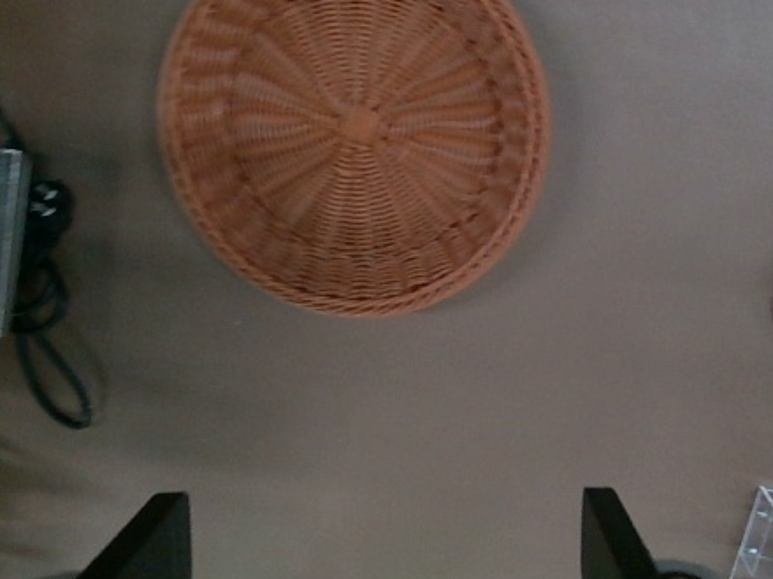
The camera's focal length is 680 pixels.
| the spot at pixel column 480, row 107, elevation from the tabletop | 0.016 m |
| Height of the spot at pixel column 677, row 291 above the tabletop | 0.000 m |
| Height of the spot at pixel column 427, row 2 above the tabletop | 0.025 m |
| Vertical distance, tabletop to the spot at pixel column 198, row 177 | 0.041 m |
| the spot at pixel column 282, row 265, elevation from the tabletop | 0.037 m |
